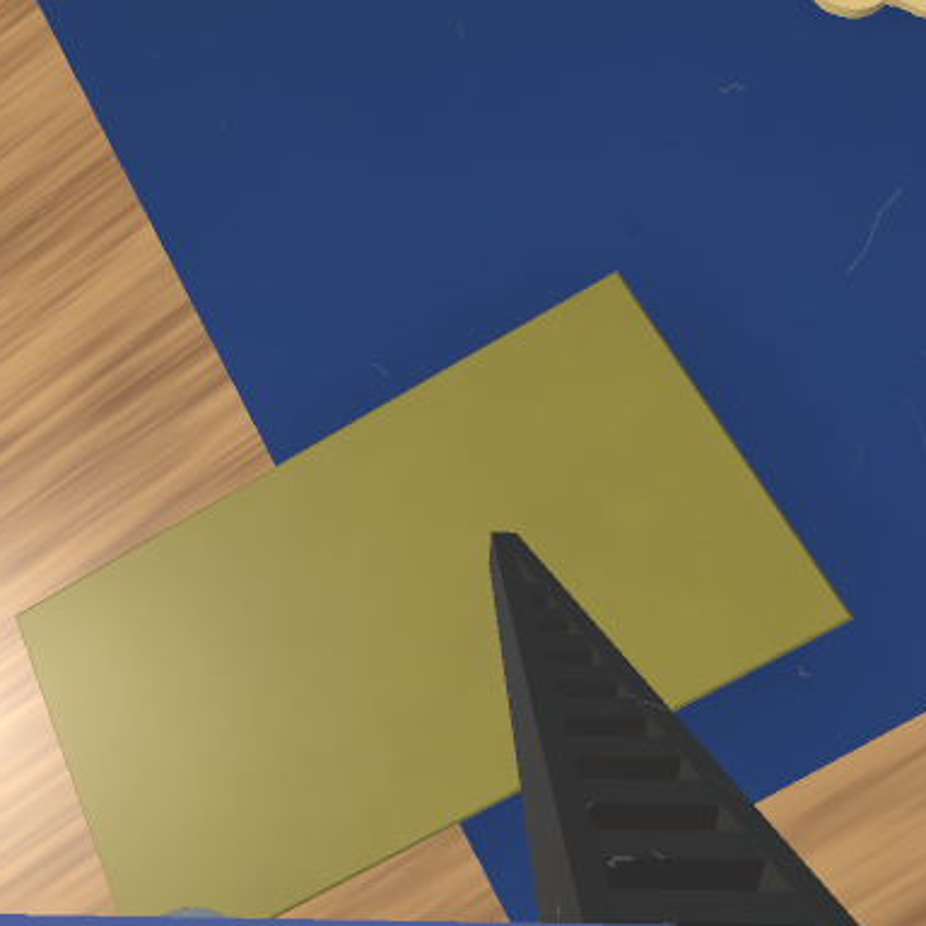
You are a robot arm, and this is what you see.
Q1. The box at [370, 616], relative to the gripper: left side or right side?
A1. right

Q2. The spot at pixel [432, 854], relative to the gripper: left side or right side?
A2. right

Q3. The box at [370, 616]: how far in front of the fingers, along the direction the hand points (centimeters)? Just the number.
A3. 6.1

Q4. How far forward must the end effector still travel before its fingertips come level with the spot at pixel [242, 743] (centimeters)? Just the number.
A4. 4.8

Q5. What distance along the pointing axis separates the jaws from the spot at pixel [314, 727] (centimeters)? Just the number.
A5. 4.8

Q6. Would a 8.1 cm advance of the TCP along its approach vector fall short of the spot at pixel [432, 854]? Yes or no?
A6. No

